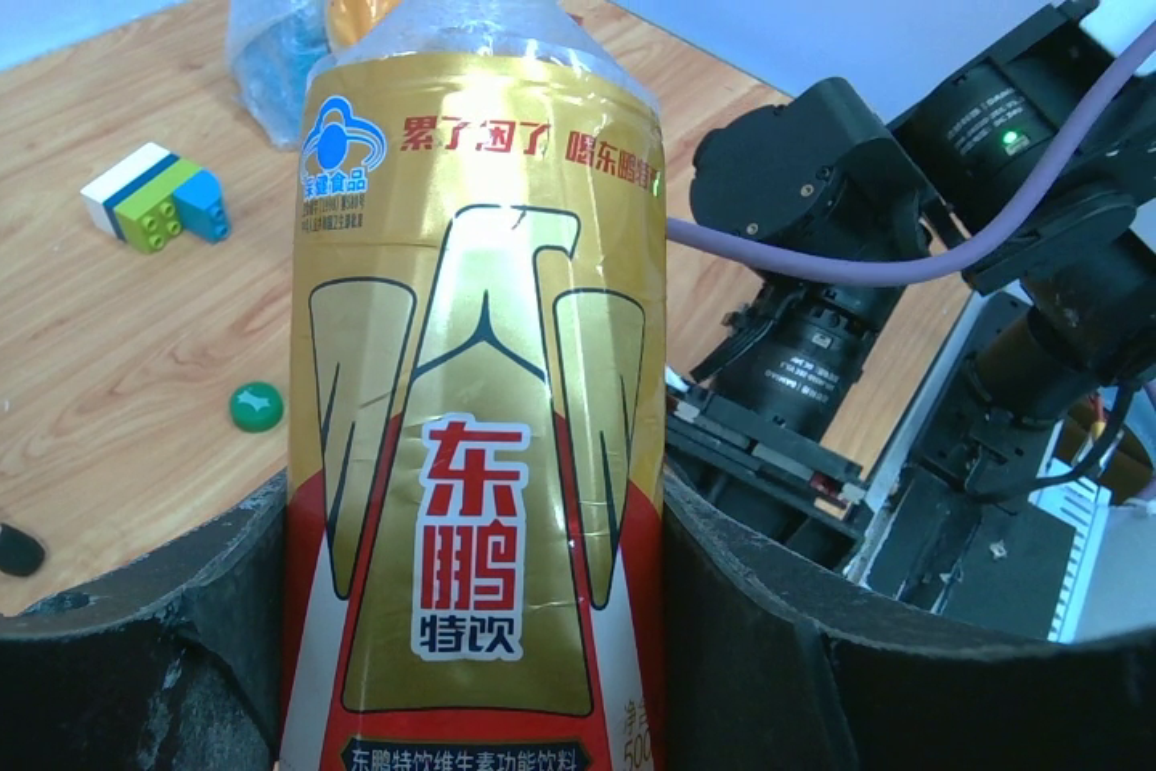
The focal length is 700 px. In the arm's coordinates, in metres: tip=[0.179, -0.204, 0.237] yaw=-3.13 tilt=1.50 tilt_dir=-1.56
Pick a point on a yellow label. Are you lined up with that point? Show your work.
Yellow label: pixel (477, 322)
Where the gripper would land, going straight down: (481, 473)
Error right in the picture ≈ -0.006 m
Error up in the picture ≈ -0.011 m, after correcting for the viewing angle (in raw pixels, the point is above the landing spot)
Picture right, in the arm's axes = (cos(yaw), sin(yaw)) = (cos(-3.13), sin(-3.13)) = (-1.000, -0.012)
Picture up, in the arm's axes = (-sin(yaw), cos(yaw)) = (0.012, -1.000)
Move = error right × picture right + error up × picture up = -0.006 × (-1.000, -0.012) + (-0.011) × (0.012, -1.000) = (0.006, 0.011) m
Target = tip + move = (0.179, -0.204) + (0.006, 0.011) = (0.185, -0.193) m
Length of the move = √(0.006² + 0.011²) = 0.013 m
Lined up (within 0.02 m)? 0.013 < 0.02, so yes
